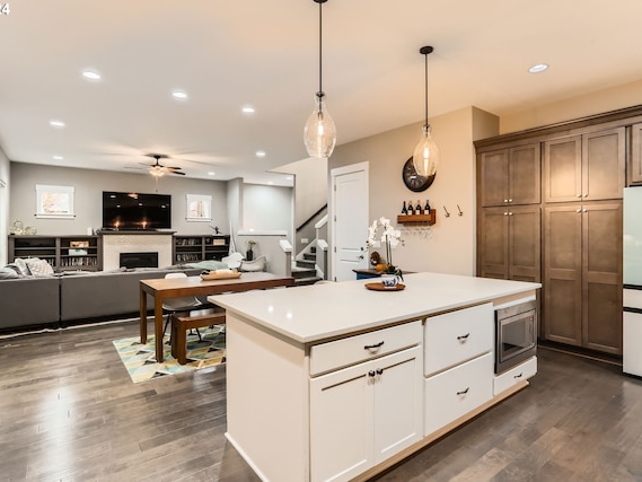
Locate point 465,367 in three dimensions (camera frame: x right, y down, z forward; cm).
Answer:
(93, 81, 226)

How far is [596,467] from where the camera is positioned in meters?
1.96

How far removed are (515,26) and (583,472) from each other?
116 inches

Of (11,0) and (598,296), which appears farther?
(598,296)

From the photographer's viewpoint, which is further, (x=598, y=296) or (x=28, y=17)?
(x=598, y=296)

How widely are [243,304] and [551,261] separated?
11.3 feet

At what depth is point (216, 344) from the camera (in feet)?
13.4

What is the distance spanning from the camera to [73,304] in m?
4.71

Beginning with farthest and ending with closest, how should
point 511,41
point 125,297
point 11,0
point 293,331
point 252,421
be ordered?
1. point 125,297
2. point 511,41
3. point 11,0
4. point 252,421
5. point 293,331

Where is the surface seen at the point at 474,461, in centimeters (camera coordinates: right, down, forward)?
(87, 125, 201)

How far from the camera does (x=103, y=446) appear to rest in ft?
6.99

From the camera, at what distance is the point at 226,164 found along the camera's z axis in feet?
25.8

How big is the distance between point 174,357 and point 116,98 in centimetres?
294

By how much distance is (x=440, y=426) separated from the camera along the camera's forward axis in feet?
6.91

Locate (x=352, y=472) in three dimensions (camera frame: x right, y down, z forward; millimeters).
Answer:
(149, 1095, 1668)

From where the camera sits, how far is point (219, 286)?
3.80 m

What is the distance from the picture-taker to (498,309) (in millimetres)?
2524

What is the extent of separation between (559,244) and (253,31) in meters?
3.64

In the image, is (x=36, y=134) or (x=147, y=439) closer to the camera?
(x=147, y=439)

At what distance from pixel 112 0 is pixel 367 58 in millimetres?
1931

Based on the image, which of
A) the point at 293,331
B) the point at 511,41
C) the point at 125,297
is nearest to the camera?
the point at 293,331

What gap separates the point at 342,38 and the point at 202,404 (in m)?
3.02

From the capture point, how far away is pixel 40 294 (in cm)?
449
